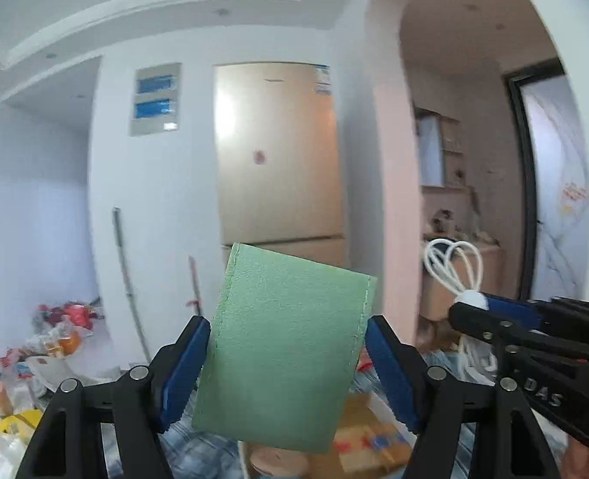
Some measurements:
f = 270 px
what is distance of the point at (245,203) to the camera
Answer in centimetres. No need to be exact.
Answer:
106 cm, roughly.
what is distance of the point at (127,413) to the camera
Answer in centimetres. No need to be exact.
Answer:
5 cm, roughly.
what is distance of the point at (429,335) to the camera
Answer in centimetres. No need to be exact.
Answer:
185 cm, roughly.
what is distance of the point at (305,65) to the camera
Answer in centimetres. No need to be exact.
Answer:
105 cm, roughly.
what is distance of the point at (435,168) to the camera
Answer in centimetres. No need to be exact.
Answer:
185 cm, roughly.
